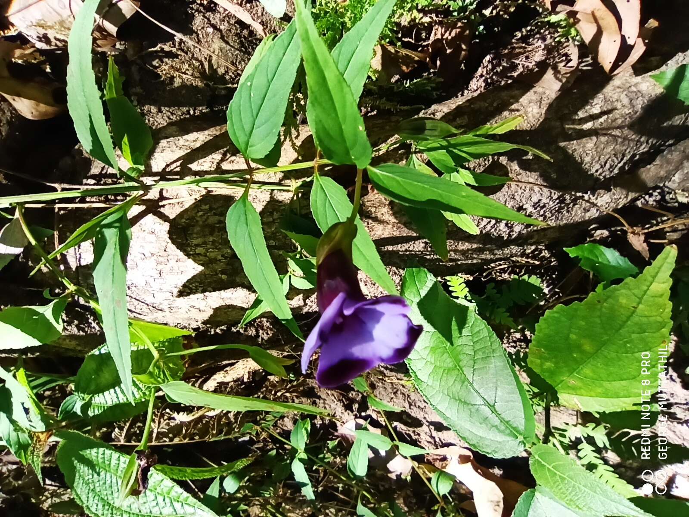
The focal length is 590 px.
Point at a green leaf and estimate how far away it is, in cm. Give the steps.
Pixel: (466, 371)
Edge pixels: (406, 270), (514, 455)
Apparent size = √((514 − 406)² + (455 − 270)²) = 214 px
Actual size ≈ 6.0 cm
Depth = focal length × actual size ÷ apparent size = 590 × 6.0 ÷ 214 = 16.5 cm
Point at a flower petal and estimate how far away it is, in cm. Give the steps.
Pixel: (322, 328)
Edge pixels: (302, 372), (342, 292)
Apparent size = √((342 − 302)² + (372 − 292)²) = 89 px
Actual size ≈ 1.9 cm
Depth = focal length × actual size ÷ apparent size = 590 × 1.9 ÷ 89 = 12.6 cm
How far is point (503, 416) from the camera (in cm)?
16.1
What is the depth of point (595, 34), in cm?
19.9
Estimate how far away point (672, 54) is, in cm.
19.8
